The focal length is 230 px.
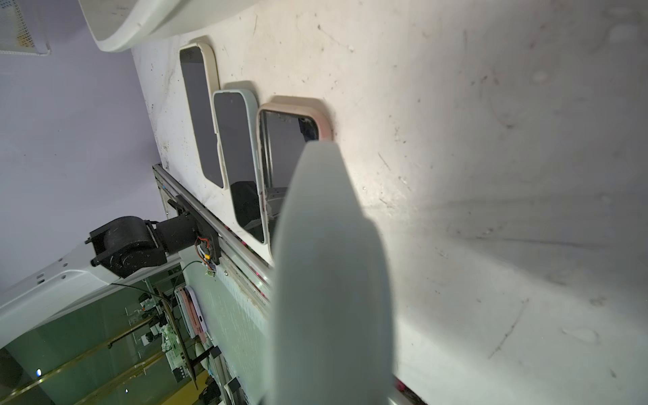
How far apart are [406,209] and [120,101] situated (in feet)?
2.383

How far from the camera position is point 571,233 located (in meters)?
0.086

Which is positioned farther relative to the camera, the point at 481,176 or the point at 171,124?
the point at 171,124

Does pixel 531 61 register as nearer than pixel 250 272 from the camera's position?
Yes

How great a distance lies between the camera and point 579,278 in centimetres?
8.7

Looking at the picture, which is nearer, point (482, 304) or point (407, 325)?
point (482, 304)

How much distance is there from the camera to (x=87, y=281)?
349mm

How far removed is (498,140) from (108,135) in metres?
0.771

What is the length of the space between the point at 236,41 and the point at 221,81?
5.0 cm

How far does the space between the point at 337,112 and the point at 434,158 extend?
6.5 centimetres

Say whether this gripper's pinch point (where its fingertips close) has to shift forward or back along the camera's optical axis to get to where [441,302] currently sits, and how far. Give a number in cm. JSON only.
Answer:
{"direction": "forward", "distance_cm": 3.6}

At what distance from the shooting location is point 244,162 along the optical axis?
22.8 cm

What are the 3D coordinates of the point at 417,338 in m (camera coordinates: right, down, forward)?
(0.065, 0.087, 0.151)

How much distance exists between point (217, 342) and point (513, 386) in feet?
2.585

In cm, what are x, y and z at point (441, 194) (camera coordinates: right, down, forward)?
(6.1, -0.2, 11.4)

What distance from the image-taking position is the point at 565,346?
0.097 meters

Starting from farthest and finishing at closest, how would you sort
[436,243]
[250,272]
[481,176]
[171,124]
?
1. [171,124]
2. [250,272]
3. [436,243]
4. [481,176]

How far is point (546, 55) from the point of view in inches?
3.05

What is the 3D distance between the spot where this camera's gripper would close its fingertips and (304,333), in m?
0.055

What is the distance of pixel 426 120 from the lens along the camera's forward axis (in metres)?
0.110

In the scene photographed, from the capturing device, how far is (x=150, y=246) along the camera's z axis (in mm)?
389

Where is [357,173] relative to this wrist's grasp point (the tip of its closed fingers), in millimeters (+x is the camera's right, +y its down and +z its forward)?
(24, -65, 53)

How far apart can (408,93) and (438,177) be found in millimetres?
41

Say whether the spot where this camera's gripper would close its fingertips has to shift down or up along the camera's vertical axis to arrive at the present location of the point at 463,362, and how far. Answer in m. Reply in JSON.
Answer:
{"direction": "down", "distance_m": 0.039}

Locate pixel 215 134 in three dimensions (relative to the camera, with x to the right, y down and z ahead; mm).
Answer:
(-119, -68, 260)

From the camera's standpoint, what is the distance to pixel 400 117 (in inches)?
4.65

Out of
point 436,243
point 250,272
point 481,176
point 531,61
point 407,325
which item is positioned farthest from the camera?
point 250,272
